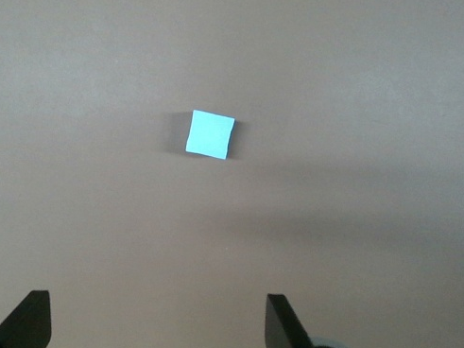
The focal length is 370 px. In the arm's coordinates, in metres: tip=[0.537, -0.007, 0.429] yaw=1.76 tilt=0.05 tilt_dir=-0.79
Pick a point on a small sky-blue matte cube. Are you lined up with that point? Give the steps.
Small sky-blue matte cube: at (211, 129)
Spot straight below the gripper: (186, 183)
Gap right in the picture ≈ 0.038 m
Gap up in the picture ≈ 0.085 m
Picture right, in the arm's axes = (cos(yaw), sin(yaw)) = (cos(1.76), sin(1.76)) = (-0.188, 0.982)
Picture up, in the arm's axes = (-sin(yaw), cos(yaw)) = (-0.982, -0.188)
Move = gap right × picture right + gap up × picture up = 0.038 × (-0.188, 0.982) + 0.085 × (-0.982, -0.188) = (-0.091, 0.021) m
Target = tip + move = (0.537, -0.007) + (-0.091, 0.021) = (0.446, 0.014) m
Length of the move = √((-0.091)² + 0.021²) = 0.093 m
Lined up (within 0.02 m)? 0.093 ≥ 0.02, so no
